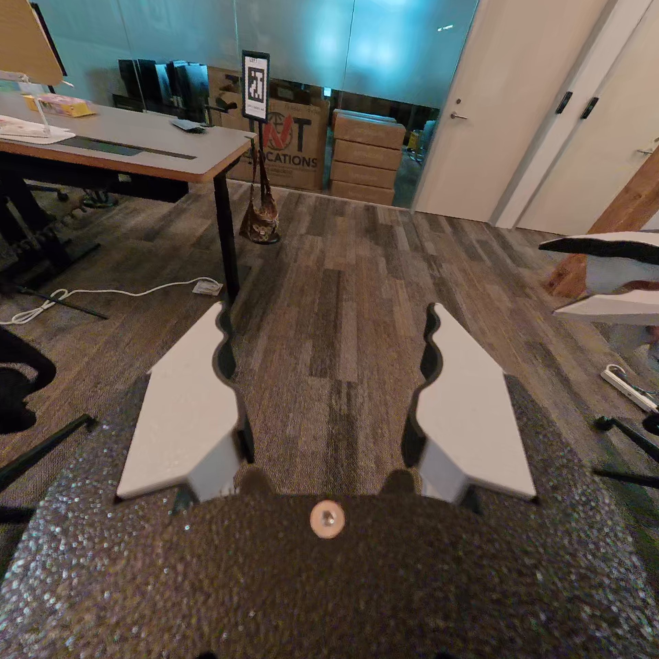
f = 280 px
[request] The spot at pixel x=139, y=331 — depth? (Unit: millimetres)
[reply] 1429 mm
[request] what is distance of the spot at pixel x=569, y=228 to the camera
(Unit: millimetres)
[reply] 3250 mm
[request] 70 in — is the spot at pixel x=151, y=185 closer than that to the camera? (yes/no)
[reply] yes
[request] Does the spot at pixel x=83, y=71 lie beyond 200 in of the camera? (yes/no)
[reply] no
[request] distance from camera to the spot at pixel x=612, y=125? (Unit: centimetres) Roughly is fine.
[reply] 255 cm
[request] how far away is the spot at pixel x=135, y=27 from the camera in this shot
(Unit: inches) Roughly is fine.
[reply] 92 in
